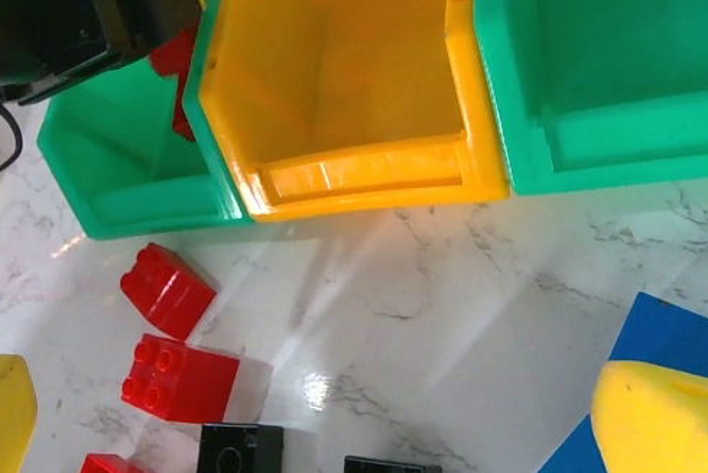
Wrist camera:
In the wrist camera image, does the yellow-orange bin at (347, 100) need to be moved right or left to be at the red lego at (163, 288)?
Left.
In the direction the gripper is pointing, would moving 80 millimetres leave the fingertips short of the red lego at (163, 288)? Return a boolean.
True
